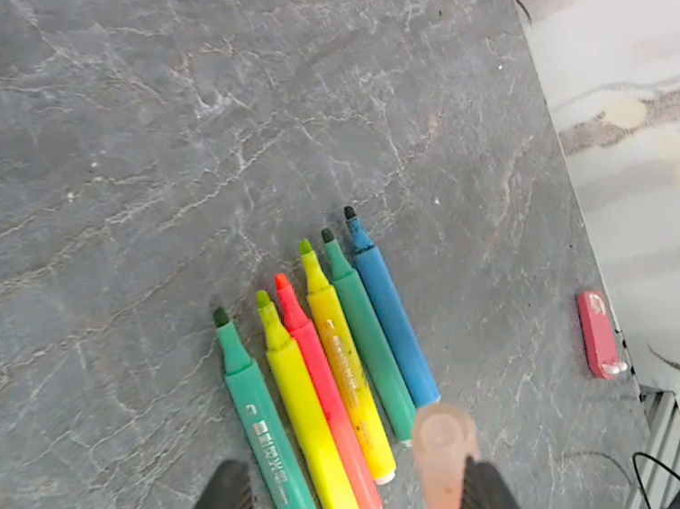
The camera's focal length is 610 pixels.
What's the z-distance of the spot at (257, 94) from the camera? Reply in plain English.
Answer: The depth of the spot at (257, 94) is 317 mm.
camera distance: the spot at (42, 133) less than the spot at (299, 383)?
Answer: yes
What depth does the camera see the spot at (212, 440) at? Reply in plain English.
Answer: As far as I can tell, the spot at (212, 440) is 271 mm from the camera.
Relative to the camera, is the spot at (109, 75) farther off than the spot at (602, 404)?
Answer: no
Tell me how far into the scene the spot at (516, 20) sits, measured from the camera. Reply in plain English.
Answer: The spot at (516, 20) is at a depth of 613 mm.
how far the spot at (212, 440) from the spot at (602, 404)
Reply in plain English.
Answer: The actual distance between the spot at (212, 440) and the spot at (602, 404) is close to 438 mm.
Any idea how far the spot at (109, 75) is from the spot at (299, 383)? Reply in plain English.
Answer: The distance of the spot at (109, 75) from the spot at (299, 383) is about 154 mm.
